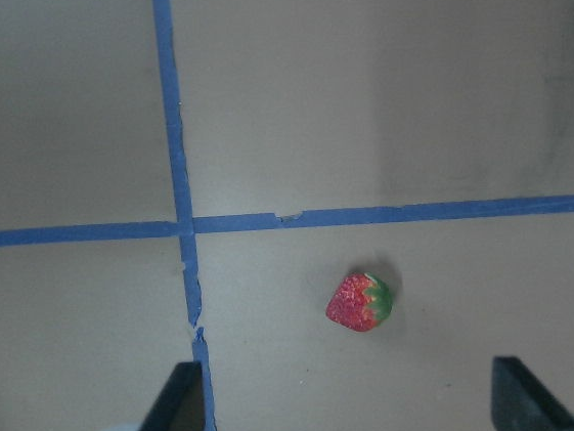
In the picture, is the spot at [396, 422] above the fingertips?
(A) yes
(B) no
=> (B)
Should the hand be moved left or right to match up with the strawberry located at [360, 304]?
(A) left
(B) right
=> (B)
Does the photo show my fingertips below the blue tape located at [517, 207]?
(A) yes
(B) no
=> (A)
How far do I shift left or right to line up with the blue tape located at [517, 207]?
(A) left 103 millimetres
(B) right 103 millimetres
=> (B)
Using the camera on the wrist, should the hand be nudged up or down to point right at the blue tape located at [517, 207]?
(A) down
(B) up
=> (B)
